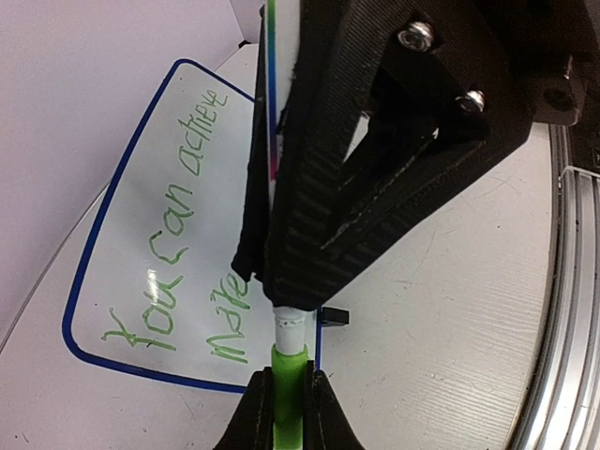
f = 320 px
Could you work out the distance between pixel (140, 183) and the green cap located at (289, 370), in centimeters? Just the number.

19

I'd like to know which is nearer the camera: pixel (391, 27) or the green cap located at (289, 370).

pixel (391, 27)

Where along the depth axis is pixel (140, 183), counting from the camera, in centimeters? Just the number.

22

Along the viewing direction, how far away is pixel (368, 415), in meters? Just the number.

0.25

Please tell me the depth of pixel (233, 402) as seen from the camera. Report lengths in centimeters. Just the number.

28

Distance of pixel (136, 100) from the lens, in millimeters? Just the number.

589

